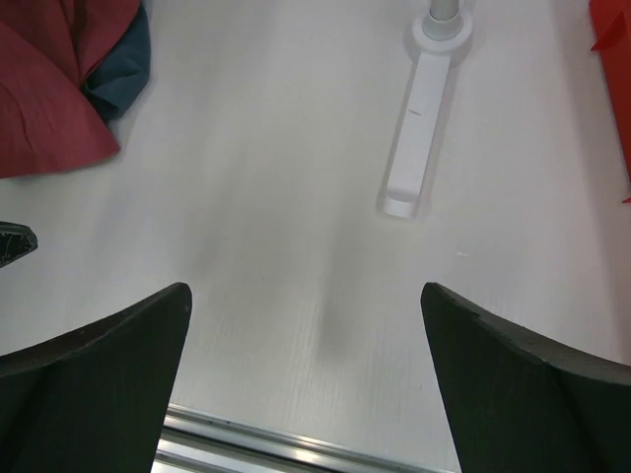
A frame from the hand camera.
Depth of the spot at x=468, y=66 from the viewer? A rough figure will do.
The spot at x=468, y=66 sits about 15 inches away.
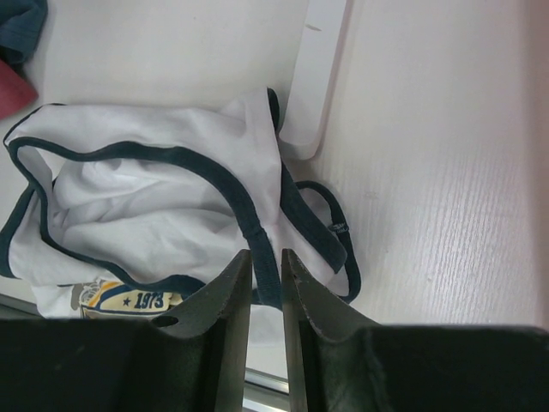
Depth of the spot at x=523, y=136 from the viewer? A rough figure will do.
The spot at x=523, y=136 sits about 9 inches away.
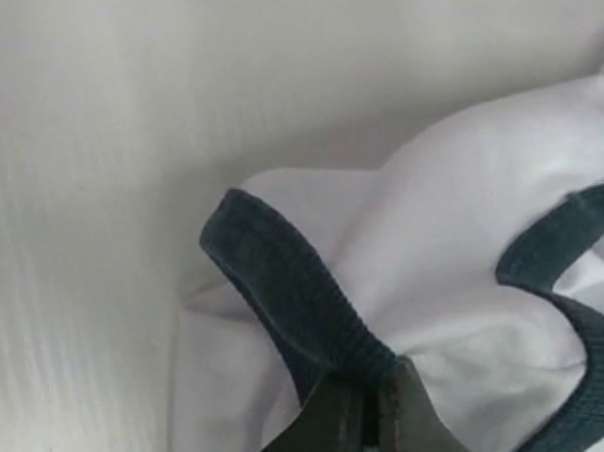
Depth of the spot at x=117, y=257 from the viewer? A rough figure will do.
The spot at x=117, y=257 sits about 9 inches away.
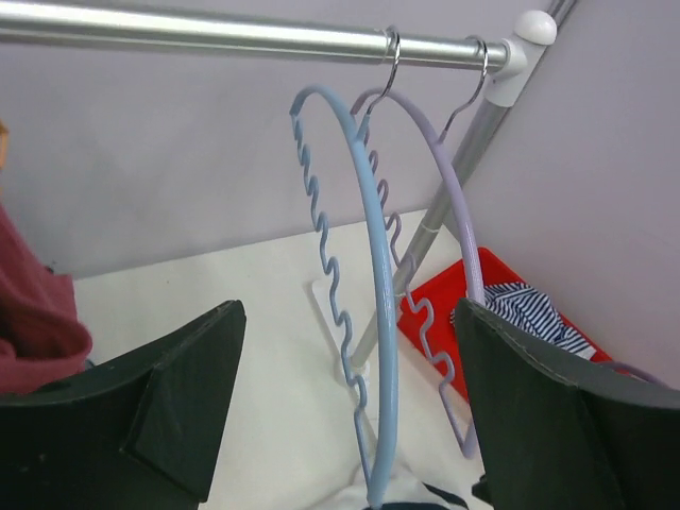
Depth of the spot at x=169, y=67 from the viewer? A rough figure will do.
The spot at x=169, y=67 sits about 20 inches away.
